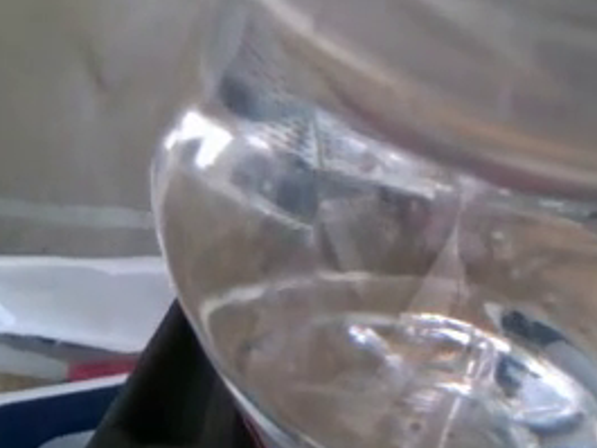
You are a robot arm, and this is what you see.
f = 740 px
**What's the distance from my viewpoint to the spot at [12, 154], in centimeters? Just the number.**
32.1

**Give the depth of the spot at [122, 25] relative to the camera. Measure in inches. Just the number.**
13.3

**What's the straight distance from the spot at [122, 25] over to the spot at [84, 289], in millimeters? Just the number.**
147

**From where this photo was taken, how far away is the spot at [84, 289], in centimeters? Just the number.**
23.6

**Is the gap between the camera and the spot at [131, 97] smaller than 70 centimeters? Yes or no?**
yes

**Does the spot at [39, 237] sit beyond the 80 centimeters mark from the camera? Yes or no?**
no

